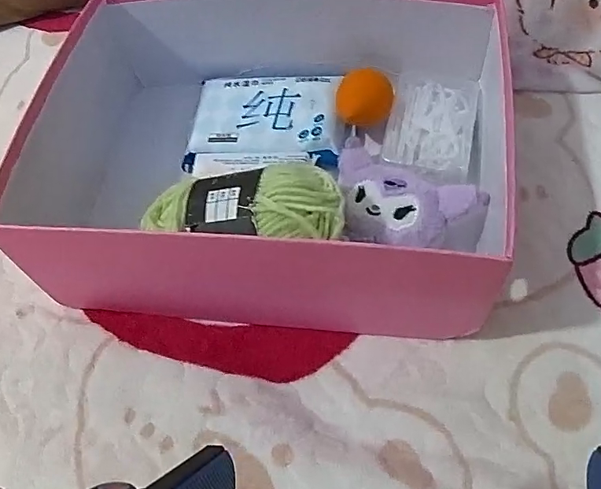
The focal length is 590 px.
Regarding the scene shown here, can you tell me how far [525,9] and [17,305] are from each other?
1.383ft

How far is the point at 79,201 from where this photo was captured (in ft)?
1.323

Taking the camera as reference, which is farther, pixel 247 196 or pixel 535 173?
pixel 535 173

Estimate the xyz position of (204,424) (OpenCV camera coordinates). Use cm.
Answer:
(-5.7, 10.1, 32.6)

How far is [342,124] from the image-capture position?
0.409 meters

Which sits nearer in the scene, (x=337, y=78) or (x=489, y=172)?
(x=489, y=172)

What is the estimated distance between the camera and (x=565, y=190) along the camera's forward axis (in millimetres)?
385

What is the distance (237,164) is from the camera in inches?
15.75

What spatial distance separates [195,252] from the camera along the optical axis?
28.8 cm

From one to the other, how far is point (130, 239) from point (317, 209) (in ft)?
0.317

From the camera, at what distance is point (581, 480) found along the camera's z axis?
0.282 meters

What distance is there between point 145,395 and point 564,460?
0.250 m

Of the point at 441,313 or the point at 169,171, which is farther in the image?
the point at 169,171

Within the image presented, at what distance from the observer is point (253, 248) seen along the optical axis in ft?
0.908

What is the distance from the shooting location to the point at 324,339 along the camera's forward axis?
35.4 cm

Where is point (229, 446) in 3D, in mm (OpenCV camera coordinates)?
(-43, 112, 318)

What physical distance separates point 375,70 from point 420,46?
0.038 meters

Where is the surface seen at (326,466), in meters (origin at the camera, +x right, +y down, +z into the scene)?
(0.012, 0.121, 0.307)

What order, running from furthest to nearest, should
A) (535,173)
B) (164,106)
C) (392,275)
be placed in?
(164,106) > (535,173) > (392,275)

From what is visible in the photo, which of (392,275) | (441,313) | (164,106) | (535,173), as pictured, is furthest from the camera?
(164,106)

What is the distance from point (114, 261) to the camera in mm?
310

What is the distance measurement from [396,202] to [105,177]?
226 mm

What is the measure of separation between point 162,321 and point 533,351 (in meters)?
0.233
